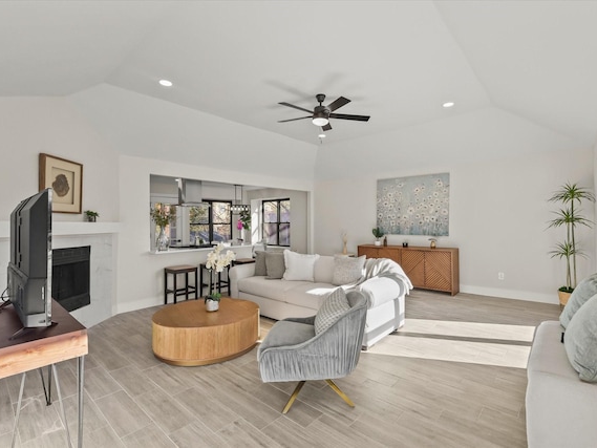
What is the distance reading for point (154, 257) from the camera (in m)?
5.43

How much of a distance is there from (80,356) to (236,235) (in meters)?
8.18

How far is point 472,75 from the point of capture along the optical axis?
11.9ft

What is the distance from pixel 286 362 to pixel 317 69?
2817mm

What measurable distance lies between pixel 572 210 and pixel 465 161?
184cm

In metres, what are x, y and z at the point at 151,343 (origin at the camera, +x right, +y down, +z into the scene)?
(-1.62, 1.33, 3.76)

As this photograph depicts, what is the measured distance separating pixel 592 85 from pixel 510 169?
2.80m

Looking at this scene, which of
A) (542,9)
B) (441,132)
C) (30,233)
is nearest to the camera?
(30,233)

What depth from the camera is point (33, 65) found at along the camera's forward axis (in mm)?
2761

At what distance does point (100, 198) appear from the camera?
4589 mm

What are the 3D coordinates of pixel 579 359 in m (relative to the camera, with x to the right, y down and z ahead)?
(1.47, 0.71, 1.72)

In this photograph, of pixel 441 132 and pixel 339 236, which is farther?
pixel 339 236

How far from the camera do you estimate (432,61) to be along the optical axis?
131 inches

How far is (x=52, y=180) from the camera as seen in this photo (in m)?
3.75

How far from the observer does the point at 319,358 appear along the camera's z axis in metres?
2.37

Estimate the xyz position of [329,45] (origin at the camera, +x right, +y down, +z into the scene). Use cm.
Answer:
(29, -161, 304)

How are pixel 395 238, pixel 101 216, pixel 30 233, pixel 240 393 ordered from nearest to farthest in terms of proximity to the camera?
pixel 30 233 < pixel 240 393 < pixel 101 216 < pixel 395 238

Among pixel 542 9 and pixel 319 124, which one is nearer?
pixel 542 9

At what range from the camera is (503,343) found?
11.8 ft

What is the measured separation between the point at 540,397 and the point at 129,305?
5037 mm

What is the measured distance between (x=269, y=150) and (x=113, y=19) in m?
4.04

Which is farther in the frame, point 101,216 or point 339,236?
point 339,236

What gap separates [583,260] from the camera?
489 centimetres
